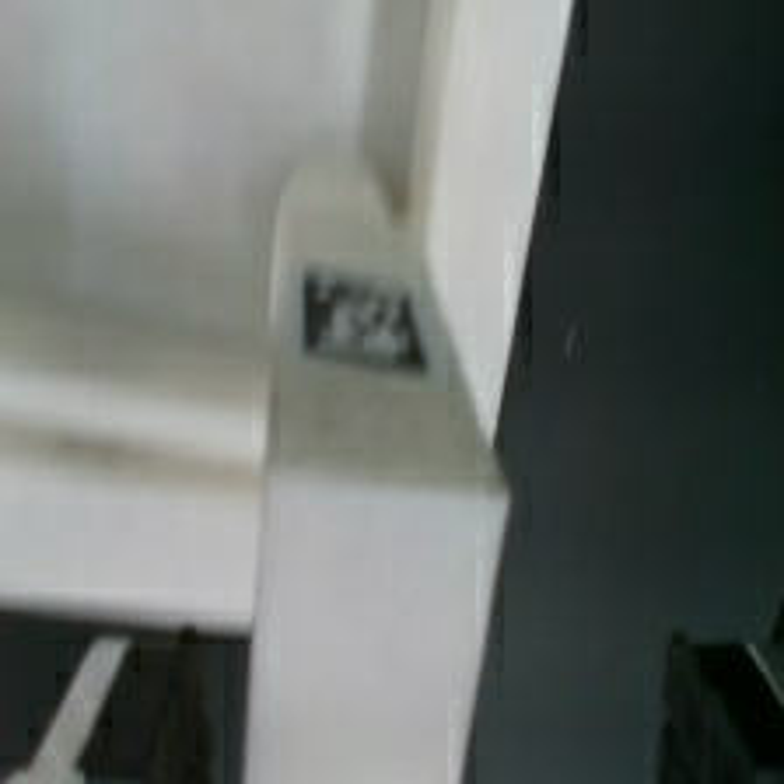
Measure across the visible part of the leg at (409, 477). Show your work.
Physical size ≈ 3.0 cm
Endpoints: (268, 470), (502, 483)
Size in pixels = sqrt((502 - 268)^2 + (483 - 470)^2) = 234 px
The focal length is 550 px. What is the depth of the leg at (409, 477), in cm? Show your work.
Depth = focal length * physical size / size in pixels = 550 * 3.0 / 234 = 7.1 cm
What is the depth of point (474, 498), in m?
0.07
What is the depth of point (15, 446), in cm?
12.7
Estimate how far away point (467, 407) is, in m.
0.08
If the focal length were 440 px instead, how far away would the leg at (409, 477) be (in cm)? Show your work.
Depth = focal length * physical size / size in pixels = 440 * 3.0 / 234 = 5.6 cm
